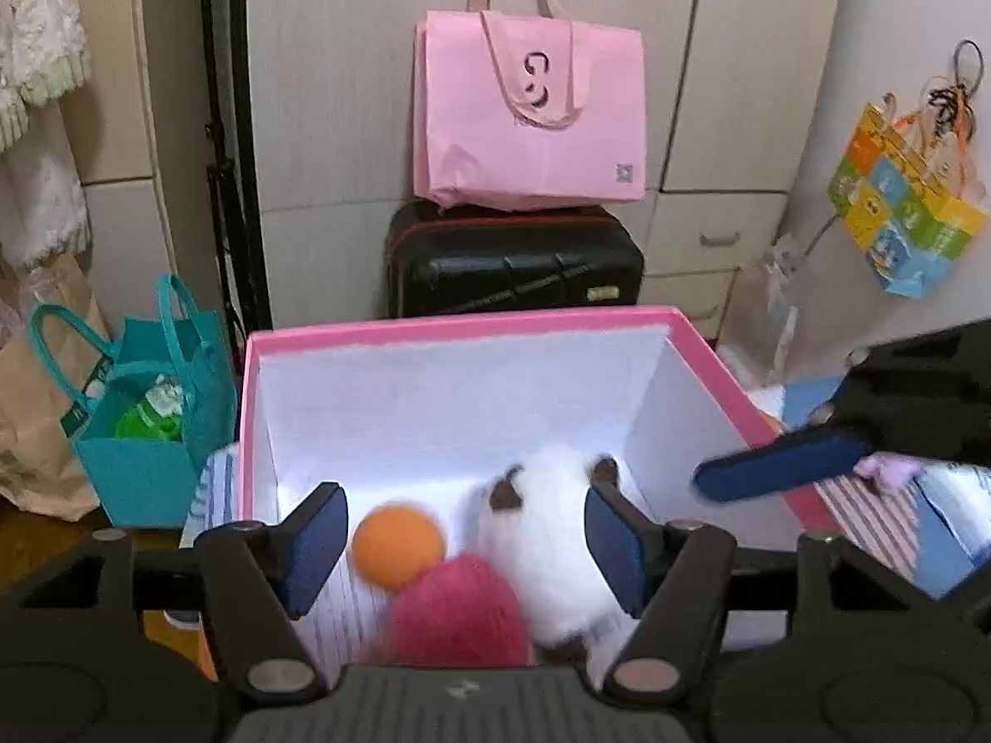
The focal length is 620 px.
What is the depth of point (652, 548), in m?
0.107
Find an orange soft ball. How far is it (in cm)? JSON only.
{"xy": [399, 541], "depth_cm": 26.7}
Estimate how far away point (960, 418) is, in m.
0.127
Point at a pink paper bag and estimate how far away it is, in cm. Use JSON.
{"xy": [528, 108], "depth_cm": 78.1}
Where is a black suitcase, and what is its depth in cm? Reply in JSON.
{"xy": [459, 258], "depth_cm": 80.1}
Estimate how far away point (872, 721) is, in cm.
4.2
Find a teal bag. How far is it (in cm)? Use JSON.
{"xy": [144, 484], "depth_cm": 74.8}
